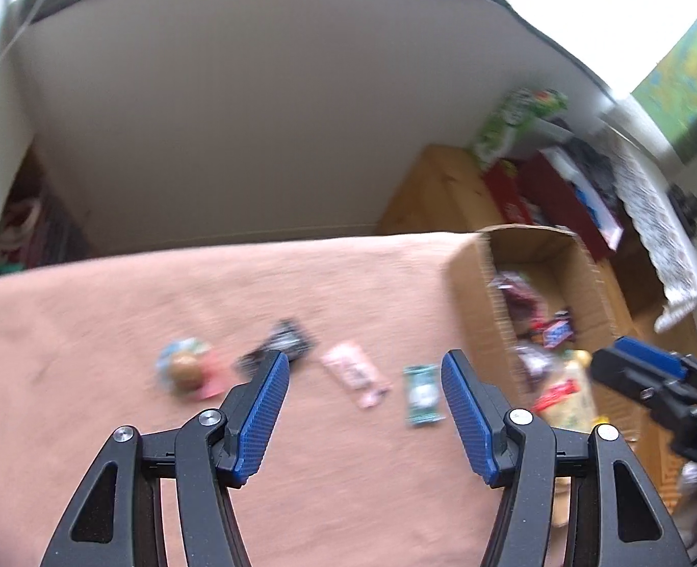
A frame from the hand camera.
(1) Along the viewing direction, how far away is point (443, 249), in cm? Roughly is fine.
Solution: 30
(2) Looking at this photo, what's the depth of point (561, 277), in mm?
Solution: 306
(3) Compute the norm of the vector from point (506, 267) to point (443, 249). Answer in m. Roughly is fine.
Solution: 0.08
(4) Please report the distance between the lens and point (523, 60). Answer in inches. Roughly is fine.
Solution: 20
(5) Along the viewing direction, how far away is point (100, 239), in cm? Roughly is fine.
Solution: 73
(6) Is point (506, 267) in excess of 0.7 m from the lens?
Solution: Nope.
